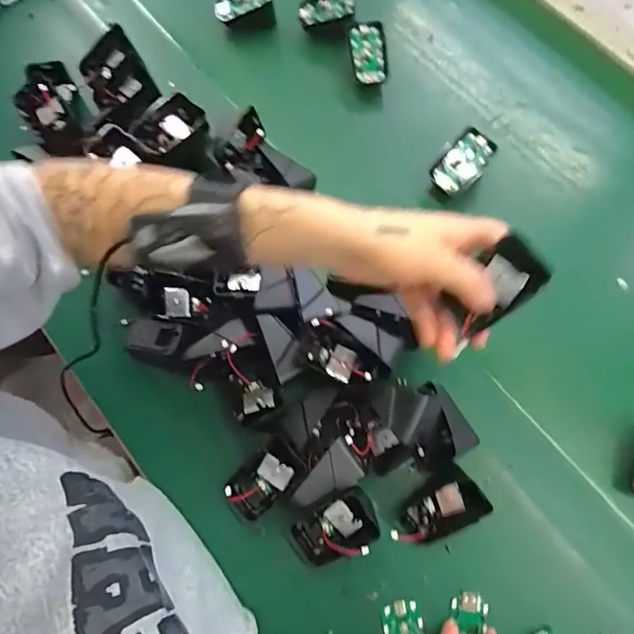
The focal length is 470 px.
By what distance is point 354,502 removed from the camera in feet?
1.21

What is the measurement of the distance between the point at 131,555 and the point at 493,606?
0.28m

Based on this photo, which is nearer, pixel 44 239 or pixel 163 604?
pixel 163 604

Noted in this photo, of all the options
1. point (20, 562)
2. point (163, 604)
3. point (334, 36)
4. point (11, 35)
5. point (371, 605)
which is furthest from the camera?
point (11, 35)

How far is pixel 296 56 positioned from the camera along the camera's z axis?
62.5 cm

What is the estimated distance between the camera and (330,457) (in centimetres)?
37.1

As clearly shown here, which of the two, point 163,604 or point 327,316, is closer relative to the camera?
point 163,604

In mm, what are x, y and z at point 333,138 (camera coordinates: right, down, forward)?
(26, -217, 610)

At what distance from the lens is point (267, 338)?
41.7cm

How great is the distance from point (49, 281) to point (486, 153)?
1.368 ft

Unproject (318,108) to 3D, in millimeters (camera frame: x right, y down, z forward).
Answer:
(7, -256, 619)

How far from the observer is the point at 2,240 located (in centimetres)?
30.9

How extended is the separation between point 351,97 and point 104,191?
0.36 meters

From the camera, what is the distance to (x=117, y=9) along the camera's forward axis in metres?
0.68

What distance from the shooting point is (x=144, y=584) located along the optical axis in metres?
0.26

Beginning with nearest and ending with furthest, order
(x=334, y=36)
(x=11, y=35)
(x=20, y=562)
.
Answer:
(x=20, y=562) → (x=334, y=36) → (x=11, y=35)

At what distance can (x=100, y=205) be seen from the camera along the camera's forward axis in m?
0.34

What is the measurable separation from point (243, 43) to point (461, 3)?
282 mm

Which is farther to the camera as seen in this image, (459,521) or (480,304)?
(459,521)

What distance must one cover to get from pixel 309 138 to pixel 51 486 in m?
0.51

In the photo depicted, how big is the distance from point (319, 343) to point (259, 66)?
424mm

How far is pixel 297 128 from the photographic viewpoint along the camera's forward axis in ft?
2.09

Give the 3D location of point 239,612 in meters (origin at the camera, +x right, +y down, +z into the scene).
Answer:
(-0.059, 0.236, 0.361)
